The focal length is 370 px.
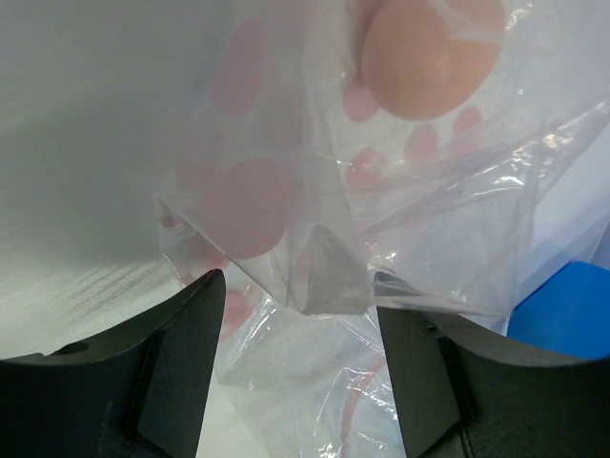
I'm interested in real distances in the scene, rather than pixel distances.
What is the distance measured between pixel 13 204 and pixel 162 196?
4.3 cm

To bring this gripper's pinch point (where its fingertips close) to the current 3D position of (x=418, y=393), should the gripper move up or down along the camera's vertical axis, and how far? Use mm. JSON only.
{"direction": "down", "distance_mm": 23}

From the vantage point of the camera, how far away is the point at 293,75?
138 millimetres

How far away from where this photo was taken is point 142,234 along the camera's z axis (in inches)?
5.36

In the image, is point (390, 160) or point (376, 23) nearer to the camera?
point (376, 23)

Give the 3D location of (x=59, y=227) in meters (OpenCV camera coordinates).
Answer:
(-0.079, -0.002, 0.118)

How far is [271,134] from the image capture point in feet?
0.477

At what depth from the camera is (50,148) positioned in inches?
4.18

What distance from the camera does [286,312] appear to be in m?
0.206

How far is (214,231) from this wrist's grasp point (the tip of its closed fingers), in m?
0.040

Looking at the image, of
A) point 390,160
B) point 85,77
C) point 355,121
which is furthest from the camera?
point 390,160

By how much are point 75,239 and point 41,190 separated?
20mm

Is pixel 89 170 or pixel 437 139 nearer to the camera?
pixel 89 170

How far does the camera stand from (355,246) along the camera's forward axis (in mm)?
212

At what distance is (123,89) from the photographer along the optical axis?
4.32 inches

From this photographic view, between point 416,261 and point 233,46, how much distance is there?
0.653 ft

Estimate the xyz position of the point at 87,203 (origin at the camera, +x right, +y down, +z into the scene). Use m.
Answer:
(-0.071, -0.009, 0.120)

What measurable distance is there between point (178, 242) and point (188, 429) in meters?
0.069

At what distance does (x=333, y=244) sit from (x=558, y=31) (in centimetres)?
19.9

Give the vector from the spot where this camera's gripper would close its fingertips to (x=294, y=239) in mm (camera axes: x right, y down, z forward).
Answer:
(-4, -16, 30)

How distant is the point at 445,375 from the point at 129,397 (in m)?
0.063

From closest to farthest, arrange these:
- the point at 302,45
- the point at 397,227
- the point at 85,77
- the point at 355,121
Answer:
the point at 85,77, the point at 302,45, the point at 355,121, the point at 397,227

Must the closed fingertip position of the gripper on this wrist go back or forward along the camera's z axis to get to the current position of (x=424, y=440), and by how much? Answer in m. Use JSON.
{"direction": "back", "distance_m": 0.057}

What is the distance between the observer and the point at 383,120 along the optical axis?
17.8cm

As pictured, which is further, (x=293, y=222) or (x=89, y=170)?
(x=293, y=222)

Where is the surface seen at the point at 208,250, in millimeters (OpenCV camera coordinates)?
(-41, 7, 155)

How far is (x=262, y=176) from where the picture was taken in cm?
15.2
